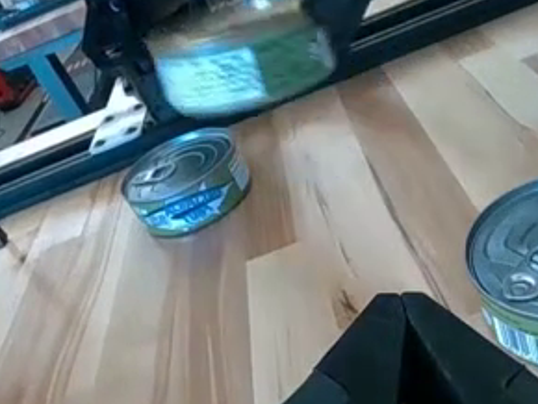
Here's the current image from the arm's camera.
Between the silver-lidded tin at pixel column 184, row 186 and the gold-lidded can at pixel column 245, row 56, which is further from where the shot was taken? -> I think the silver-lidded tin.
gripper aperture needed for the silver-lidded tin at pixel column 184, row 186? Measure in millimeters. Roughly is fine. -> Something like 77 mm.
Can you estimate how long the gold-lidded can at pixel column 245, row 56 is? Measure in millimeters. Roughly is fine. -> Around 78 mm, longest side.
